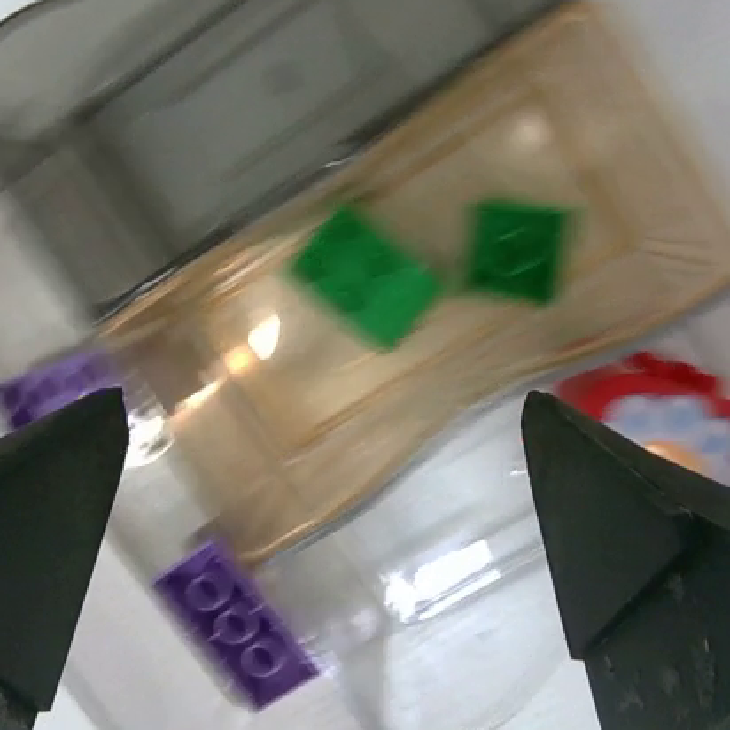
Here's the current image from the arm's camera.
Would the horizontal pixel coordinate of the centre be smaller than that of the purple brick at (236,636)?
no
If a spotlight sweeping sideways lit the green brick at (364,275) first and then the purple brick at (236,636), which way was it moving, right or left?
left
